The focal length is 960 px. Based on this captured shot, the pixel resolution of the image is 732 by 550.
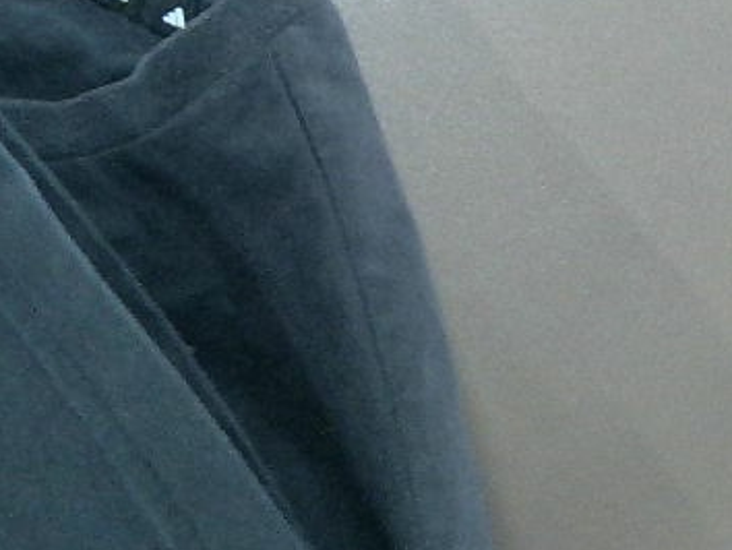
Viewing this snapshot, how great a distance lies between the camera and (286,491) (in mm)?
205

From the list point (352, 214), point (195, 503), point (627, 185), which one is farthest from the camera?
point (627, 185)

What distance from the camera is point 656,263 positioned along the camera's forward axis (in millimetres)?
211

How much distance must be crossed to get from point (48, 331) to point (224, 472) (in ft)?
0.147

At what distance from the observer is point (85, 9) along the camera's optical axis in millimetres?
223

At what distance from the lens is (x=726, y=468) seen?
0.204m

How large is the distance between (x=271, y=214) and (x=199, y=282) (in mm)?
24

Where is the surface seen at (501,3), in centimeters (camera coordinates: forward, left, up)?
(22.2, -3.2, 6.4)

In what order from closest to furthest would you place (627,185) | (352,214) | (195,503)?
(195,503) < (352,214) < (627,185)

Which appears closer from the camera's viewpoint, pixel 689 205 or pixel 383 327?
pixel 383 327

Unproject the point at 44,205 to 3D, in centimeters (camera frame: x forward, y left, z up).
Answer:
(18.5, 6.2, 1.3)

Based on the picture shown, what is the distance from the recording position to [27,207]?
184mm

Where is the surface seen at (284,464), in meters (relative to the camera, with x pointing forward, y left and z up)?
(0.206, 0.017, -0.040)

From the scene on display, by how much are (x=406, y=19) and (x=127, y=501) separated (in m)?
0.123

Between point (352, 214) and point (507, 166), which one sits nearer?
point (352, 214)

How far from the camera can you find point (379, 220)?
0.631 ft

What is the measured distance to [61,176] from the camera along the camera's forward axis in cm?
21.3

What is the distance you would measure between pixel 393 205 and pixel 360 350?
0.098 ft

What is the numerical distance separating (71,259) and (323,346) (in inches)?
2.10

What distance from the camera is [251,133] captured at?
20.2 centimetres

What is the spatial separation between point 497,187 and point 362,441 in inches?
2.56

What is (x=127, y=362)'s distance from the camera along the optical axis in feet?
0.580
